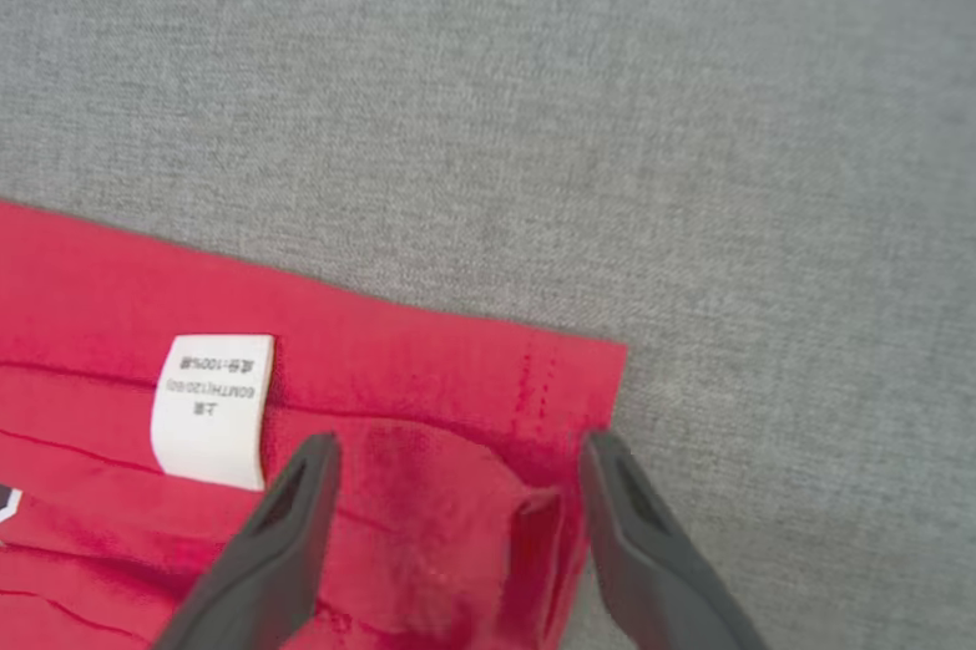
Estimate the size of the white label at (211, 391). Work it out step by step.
Real size ≈ 3.0 cm
Edges: (204, 480), (216, 336)
Size in pixels = √((216 - 204)² + (480 - 336)²) = 144 px
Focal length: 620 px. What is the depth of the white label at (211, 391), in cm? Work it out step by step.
Distance from the camera = focal length × real size / size in pixels = 620 × 3.0 / 144 = 12.9 cm
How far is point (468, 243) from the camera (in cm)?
11.6
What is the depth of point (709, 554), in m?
0.111
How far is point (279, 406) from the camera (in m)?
0.126
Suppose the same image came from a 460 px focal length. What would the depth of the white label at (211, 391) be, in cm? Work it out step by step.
Distance from the camera = focal length × real size / size in pixels = 460 × 3.0 / 144 = 9.6 cm
